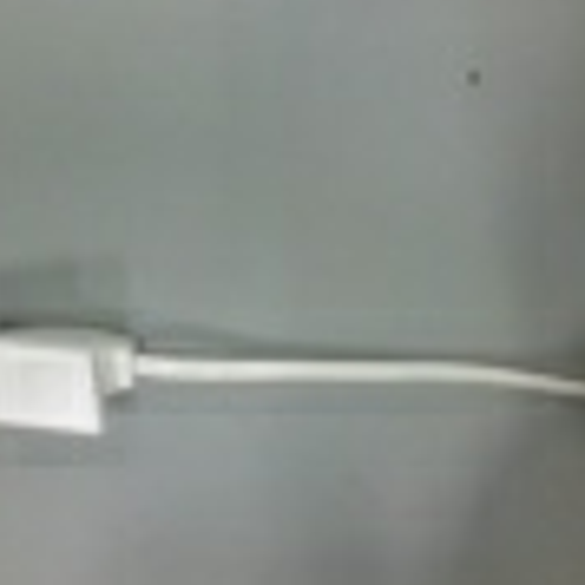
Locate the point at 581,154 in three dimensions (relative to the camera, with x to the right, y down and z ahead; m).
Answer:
(0.091, -0.044, 0.317)

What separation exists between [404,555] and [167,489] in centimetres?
9.3

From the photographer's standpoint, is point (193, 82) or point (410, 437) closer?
point (193, 82)

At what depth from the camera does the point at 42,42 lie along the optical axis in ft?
1.000

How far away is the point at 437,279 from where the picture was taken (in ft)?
1.091

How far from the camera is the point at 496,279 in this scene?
33.2 cm

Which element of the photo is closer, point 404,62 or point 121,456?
point 404,62

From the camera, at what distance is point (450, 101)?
312 mm

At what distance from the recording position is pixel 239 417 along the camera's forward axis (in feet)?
1.163

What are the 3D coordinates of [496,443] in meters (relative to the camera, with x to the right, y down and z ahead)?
(0.073, 0.054, 0.358)

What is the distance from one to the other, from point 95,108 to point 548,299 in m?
0.161

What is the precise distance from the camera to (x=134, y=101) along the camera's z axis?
0.312 m

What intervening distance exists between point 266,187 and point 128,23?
0.065 meters

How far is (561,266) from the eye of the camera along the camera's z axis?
1.085ft

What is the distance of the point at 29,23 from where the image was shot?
0.303 meters

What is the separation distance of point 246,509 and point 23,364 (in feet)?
0.336

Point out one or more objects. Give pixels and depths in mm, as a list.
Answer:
- inline switch (36, 377): 322 mm
